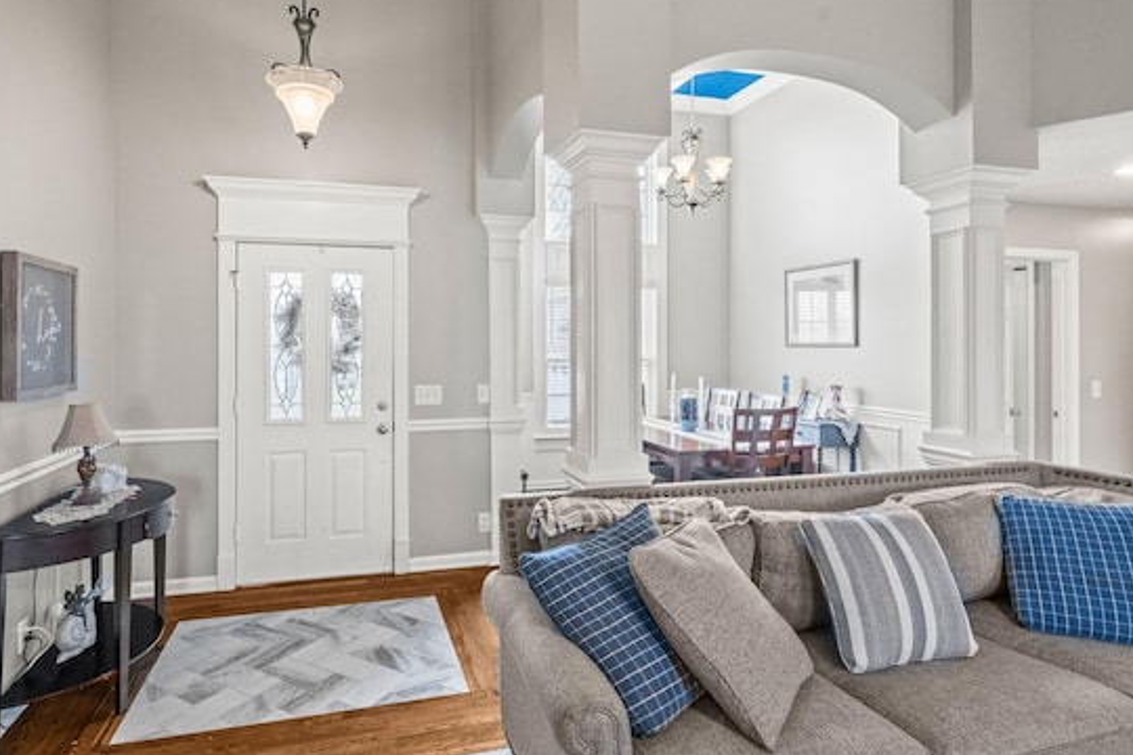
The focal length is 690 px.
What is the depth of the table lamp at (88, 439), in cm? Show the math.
Opposite edges: (76, 402), (88, 491)
Actual span ≈ 35.6 cm
Span in pixels = sqrt((88 - 76)^2 + (491 - 402)^2) = 90 px
Distance = focal length * actual span / span in pixels = 690 * 35.6 / 90 = 272.9 cm
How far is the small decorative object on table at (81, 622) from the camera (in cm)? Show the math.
Opposite edges: (81, 583), (72, 658)
Actual span ≈ 28.9 cm
Span in pixels = sqrt((81 - 72)^2 + (658 - 583)^2) = 76 px
Distance = focal length * actual span / span in pixels = 690 * 28.9 / 76 = 262.4 cm
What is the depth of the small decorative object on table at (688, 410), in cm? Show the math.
Opposite edges: (688, 393), (688, 432)
Actual span ≈ 31.8 cm
Span in pixels = 432 - 393 = 39 px
Distance = focal length * actual span / span in pixels = 690 * 31.8 / 39 = 562.6 cm
